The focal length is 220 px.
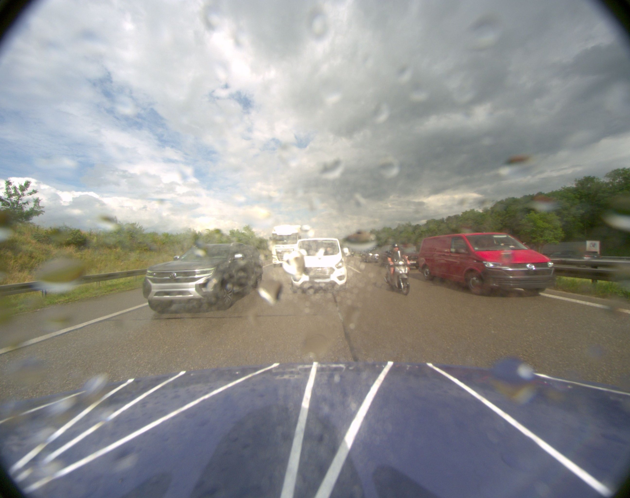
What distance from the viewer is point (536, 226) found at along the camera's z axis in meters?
39.8

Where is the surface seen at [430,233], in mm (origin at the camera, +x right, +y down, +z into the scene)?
(38224, -5936, 73786)

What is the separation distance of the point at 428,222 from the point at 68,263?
3365 inches

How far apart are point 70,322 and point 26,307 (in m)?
3.00

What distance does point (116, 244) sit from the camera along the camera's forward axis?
19338 mm

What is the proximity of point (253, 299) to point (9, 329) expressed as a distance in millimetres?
5566

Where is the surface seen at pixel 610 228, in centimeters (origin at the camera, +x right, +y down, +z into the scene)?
(7422, -571, 5572)

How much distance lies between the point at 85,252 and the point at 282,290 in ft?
56.0

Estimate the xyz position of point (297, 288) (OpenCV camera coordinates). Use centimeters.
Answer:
(-62, 123, 733)

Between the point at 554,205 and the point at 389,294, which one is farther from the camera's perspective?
the point at 554,205

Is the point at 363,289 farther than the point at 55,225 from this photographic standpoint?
No

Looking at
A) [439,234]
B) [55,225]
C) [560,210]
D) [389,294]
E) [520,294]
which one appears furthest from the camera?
[439,234]

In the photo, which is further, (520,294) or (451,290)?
(451,290)

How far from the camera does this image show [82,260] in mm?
14978

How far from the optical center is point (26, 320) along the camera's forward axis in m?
5.86

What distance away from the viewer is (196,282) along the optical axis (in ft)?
16.7

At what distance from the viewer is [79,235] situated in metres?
15.7

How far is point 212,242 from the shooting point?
120 feet

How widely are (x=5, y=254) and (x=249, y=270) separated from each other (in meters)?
13.1

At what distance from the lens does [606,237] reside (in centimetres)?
6512

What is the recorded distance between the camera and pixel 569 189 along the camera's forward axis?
6927cm

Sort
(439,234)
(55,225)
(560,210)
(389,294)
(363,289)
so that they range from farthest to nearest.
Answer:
(439,234), (560,210), (55,225), (363,289), (389,294)

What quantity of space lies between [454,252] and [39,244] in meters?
22.6
